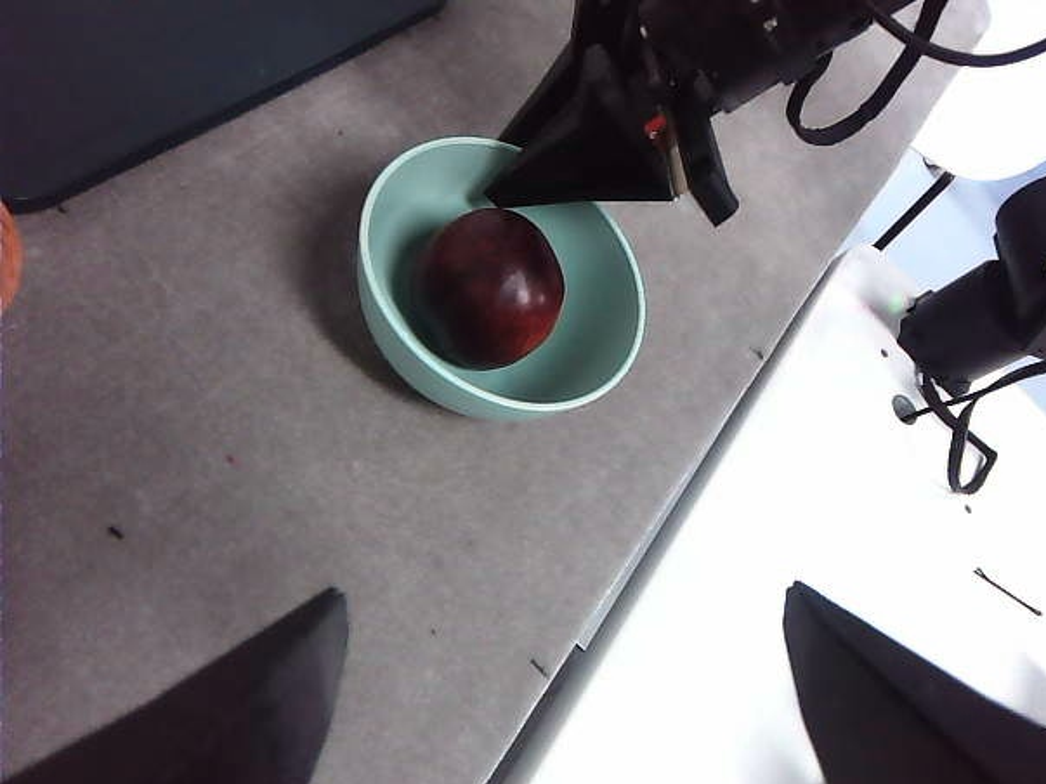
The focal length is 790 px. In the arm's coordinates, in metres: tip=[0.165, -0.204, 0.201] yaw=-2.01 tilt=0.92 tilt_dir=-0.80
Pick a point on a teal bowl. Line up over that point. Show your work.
Teal bowl: at (434, 182)
Going straight down, the gripper lands at: (349, 732)
Error right in the picture ~ 0.000 m
Error up in the picture ~ 0.205 m
Picture right, in the arm's axes = (cos(yaw), sin(yaw)) = (cos(-2.01), sin(-2.01)) = (-0.425, -0.905)
Picture up, in the arm's axes = (-sin(yaw), cos(yaw)) = (0.905, -0.425)
Move = error right * picture right + error up * picture up = 0.000 * (-0.425, -0.905) + 0.205 * (0.905, -0.425) = (0.186, -0.087) m
Goal = tip + move = (0.165, -0.204) + (0.186, -0.087) = (0.351, -0.291) m
Distance to move = sqrt(0.186**2 + (-0.087)**2) = 0.205 m
Lined up already (within 0.02 m)? 0.205 >= 0.02, so no
